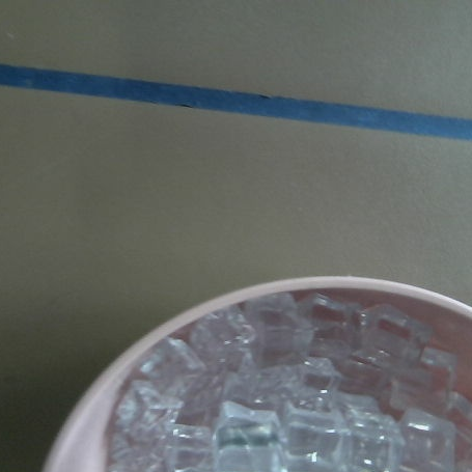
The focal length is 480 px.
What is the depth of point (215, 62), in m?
0.236
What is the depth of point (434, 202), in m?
0.243
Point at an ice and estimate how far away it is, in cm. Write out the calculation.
Pixel: (428, 435)
Edges: (405, 443), (453, 443)
Size in pixels = 453 - 405 = 48 px
Real size ≈ 2.1 cm
Depth = focal length × real size / size in pixels = 480 × 2.1 / 48 = 21.0 cm
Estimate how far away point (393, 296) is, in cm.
15.7
